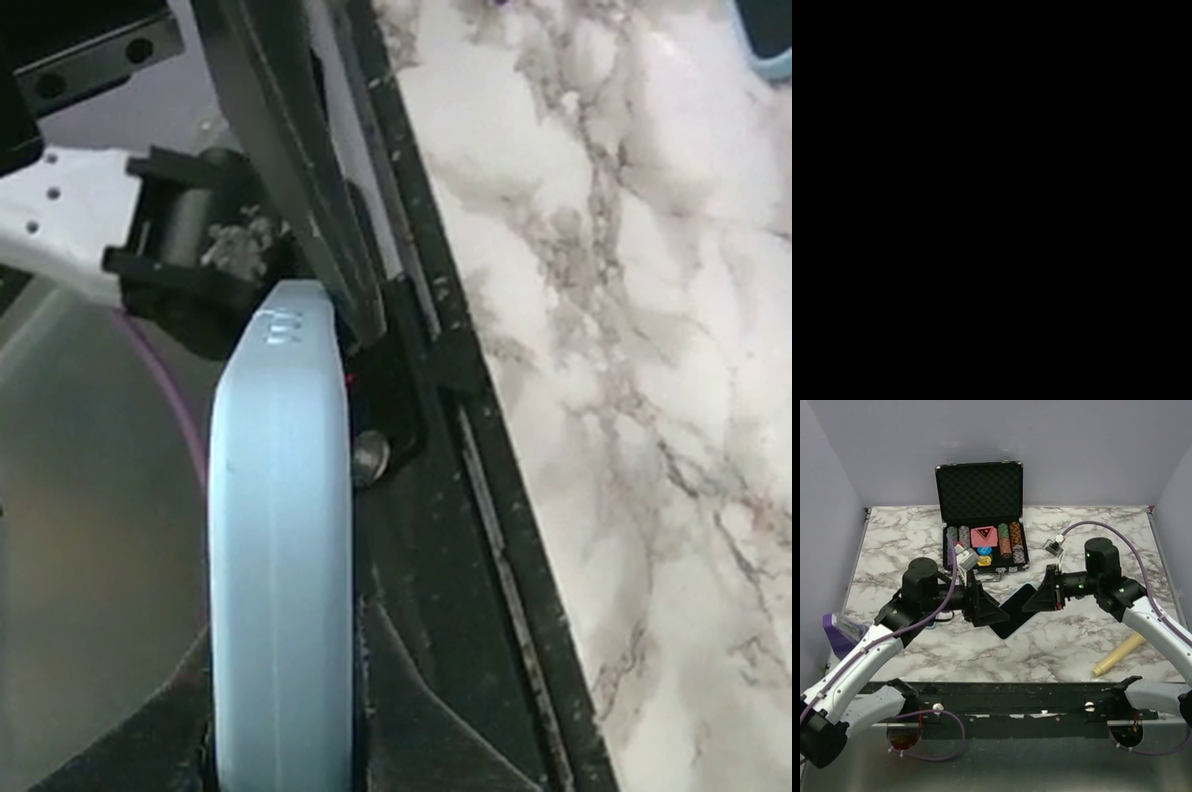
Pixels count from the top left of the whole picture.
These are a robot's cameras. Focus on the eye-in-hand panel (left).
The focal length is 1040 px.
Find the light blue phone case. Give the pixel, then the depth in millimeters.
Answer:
(285, 637), 82 millimeters

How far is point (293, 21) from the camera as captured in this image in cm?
17.2

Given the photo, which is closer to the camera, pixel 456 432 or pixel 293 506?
pixel 293 506

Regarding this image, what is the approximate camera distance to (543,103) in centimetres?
53.4

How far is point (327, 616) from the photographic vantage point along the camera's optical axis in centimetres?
8.3

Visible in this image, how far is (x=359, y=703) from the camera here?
0.10 metres

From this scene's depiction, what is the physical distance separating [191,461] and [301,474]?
0.59m

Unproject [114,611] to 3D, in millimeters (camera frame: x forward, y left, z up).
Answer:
(676, 189, -145)

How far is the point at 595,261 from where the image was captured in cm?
47.6

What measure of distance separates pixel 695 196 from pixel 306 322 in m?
0.37

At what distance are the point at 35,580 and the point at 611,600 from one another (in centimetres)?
51.3

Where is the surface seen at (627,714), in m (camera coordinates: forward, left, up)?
(0.391, -0.089, -0.122)

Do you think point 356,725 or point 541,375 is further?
point 541,375

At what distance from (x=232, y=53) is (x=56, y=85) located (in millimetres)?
51

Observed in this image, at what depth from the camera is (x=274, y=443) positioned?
8.5 cm

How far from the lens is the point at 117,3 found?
21.0cm

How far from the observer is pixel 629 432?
1.422 feet

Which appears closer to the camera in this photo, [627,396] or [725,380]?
[725,380]
